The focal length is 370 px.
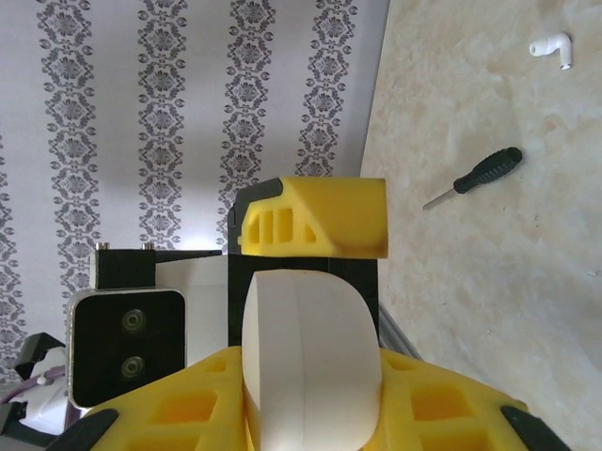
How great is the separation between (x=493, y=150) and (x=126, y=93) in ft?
1.759

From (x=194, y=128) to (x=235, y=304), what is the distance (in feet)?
1.714

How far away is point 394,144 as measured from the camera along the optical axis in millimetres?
516

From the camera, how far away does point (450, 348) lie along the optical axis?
0.368 meters

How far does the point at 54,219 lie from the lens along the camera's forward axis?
625mm

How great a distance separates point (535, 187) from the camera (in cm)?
27.8

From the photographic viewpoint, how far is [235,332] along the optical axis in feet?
0.518

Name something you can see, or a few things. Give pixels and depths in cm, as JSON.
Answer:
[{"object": "screwdriver", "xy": [475, 176], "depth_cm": 32.3}]

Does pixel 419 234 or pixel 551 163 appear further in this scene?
pixel 419 234

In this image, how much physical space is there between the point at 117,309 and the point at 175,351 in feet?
0.093

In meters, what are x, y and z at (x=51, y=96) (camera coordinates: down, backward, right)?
(-0.206, -0.565, -0.386)

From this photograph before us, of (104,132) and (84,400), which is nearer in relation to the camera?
(84,400)

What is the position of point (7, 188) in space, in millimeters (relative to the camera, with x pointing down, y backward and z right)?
(-67, -596, -478)

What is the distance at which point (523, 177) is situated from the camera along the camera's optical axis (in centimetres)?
28.9

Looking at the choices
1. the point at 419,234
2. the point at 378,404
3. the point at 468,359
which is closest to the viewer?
the point at 378,404

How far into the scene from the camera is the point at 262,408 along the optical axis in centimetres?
6.3

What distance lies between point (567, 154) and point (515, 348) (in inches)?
5.88

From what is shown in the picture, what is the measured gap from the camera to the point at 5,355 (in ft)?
2.260
